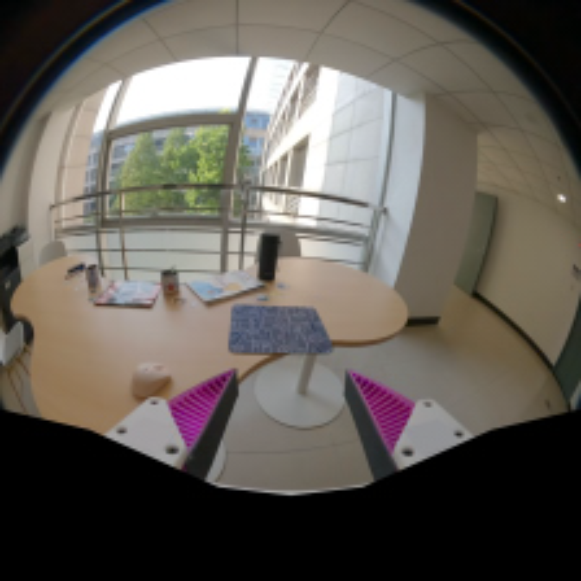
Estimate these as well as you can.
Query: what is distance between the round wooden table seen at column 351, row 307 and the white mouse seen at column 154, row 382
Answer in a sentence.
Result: The distance from the round wooden table seen at column 351, row 307 to the white mouse seen at column 154, row 382 is 0.751 metres.
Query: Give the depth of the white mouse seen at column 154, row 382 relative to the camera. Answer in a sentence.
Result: Along the camera's viewing axis, the white mouse seen at column 154, row 382 is 0.394 metres out.
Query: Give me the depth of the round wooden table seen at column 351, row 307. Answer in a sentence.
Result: The range from the camera to the round wooden table seen at column 351, row 307 is 0.899 metres.
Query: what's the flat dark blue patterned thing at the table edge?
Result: looks like a mouse pad or mat
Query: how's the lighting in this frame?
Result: Bright daylight from the big window, with the sky blown out to white.
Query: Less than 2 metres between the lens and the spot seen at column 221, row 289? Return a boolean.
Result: True
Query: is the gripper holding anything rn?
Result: No, the jaws are open and empty.
